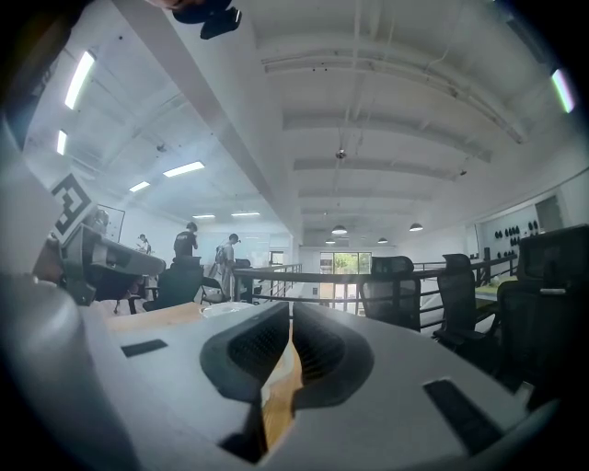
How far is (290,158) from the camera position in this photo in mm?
3441

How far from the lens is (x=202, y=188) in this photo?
4495 mm

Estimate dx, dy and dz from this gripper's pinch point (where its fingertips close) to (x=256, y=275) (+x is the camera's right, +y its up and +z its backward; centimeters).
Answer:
(-37.9, -36.6, -120.8)

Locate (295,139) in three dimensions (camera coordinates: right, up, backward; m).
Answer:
(0.016, 2.132, -2.783)

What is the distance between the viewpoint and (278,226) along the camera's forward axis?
6060 millimetres

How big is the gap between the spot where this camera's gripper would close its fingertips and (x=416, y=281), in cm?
126.7

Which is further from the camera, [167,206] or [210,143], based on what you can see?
[167,206]

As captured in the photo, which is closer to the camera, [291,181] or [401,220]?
[291,181]

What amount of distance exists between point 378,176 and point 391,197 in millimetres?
1393

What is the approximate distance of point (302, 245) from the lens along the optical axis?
6.765 m

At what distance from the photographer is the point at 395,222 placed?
19.033ft

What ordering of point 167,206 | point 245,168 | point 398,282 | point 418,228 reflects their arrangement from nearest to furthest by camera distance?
point 398,282
point 245,168
point 418,228
point 167,206

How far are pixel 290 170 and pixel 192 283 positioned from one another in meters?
3.481

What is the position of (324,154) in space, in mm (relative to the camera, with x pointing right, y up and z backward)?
(745, 2025, -3210)

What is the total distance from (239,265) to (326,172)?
340.0 centimetres

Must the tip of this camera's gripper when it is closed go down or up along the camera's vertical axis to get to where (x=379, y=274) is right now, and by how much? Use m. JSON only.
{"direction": "down", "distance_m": 0.266}

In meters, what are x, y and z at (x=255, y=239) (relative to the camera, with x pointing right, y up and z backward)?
(-1.798, -0.284, -6.109)

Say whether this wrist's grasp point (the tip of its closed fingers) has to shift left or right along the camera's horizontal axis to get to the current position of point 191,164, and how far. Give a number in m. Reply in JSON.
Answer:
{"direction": "left", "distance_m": 2.031}

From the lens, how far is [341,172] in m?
3.793

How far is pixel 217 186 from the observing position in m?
4.492

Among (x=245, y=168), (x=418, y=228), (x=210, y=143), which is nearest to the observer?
(x=245, y=168)

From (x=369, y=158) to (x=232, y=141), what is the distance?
353.2 cm

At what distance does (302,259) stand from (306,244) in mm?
793

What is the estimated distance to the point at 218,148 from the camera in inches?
112.37

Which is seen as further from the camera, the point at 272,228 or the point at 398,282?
the point at 272,228

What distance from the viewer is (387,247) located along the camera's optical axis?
5.898 m

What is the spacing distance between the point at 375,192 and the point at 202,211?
762.4 cm
